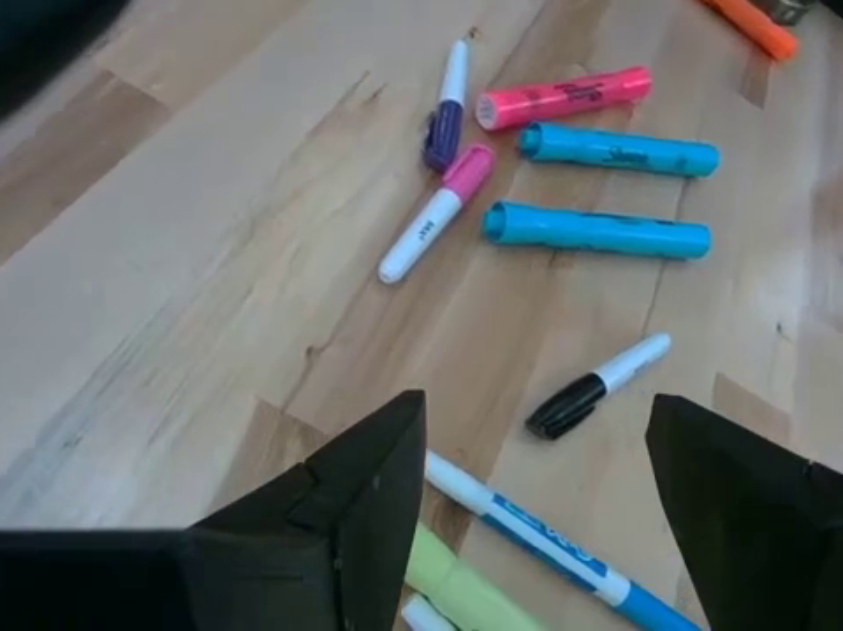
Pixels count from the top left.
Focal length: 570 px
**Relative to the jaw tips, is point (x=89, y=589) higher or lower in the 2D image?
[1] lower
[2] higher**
1

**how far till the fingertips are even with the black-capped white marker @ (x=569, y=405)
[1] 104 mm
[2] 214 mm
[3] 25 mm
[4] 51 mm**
1

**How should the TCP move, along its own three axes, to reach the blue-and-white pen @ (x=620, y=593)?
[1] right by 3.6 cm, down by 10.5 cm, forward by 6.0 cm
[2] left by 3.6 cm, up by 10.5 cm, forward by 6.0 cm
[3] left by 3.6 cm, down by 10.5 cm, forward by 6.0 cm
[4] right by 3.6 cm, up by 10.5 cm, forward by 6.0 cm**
1

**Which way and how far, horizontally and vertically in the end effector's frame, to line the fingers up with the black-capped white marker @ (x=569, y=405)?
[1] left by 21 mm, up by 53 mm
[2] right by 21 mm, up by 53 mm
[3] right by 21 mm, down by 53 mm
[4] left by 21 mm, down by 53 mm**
3

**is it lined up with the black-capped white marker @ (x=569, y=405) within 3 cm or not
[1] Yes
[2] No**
2

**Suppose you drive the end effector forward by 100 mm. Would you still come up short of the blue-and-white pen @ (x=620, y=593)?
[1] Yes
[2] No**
2

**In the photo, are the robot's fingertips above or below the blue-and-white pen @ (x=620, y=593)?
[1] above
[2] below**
1

